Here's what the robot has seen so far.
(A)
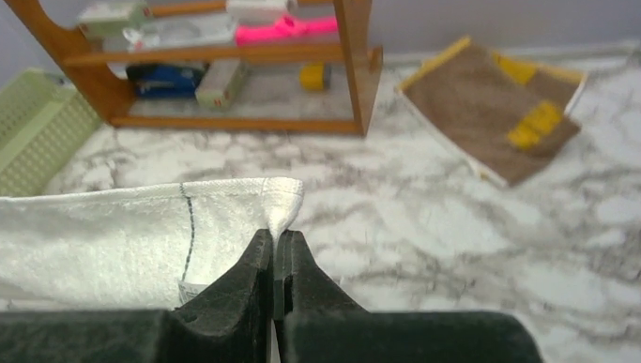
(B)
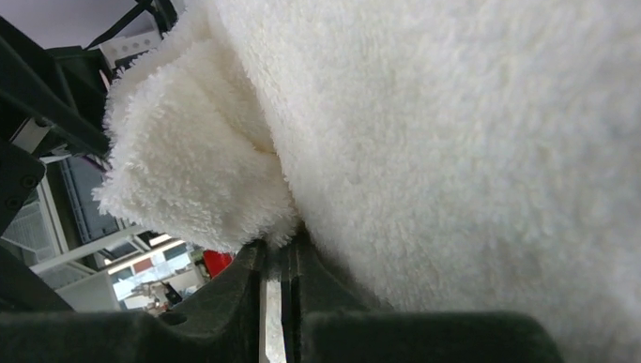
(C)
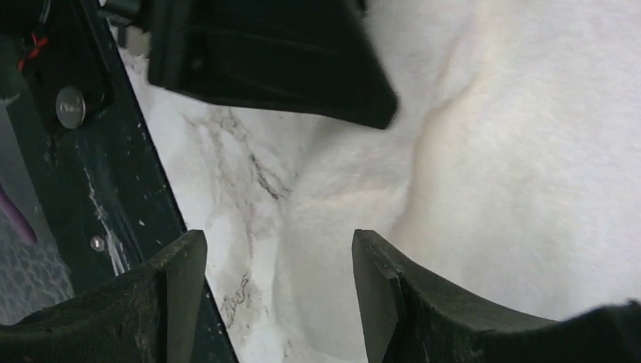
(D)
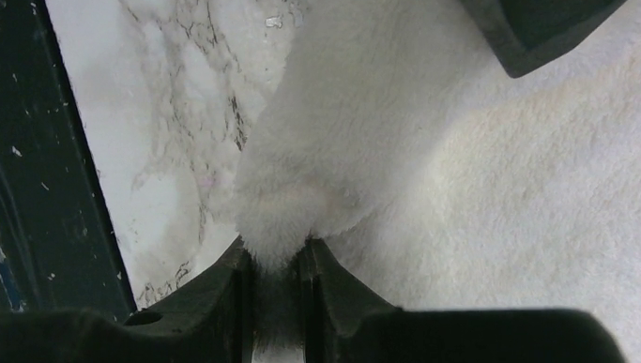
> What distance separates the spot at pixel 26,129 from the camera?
16.4 centimeters
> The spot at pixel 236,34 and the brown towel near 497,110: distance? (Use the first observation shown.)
36.8 centimeters
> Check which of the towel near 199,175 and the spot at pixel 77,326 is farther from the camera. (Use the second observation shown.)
The towel near 199,175
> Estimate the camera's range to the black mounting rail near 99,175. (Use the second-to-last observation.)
28.6 centimeters
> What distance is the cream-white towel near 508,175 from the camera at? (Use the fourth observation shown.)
14.2 centimeters
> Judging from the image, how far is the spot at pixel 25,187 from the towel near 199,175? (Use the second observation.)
9.1 centimeters
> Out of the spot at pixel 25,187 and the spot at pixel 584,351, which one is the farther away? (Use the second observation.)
The spot at pixel 25,187
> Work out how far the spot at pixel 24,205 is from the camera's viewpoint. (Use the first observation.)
20.4 centimeters
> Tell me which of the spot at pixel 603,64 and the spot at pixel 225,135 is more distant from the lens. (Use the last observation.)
The spot at pixel 225,135
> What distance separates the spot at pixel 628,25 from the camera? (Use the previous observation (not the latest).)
16.2 centimeters
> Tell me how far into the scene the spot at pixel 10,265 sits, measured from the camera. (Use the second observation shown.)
13.1 centimeters
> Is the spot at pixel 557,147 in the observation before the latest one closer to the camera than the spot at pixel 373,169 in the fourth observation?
No
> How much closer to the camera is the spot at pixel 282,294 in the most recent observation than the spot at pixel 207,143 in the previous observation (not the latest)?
12.6 centimeters
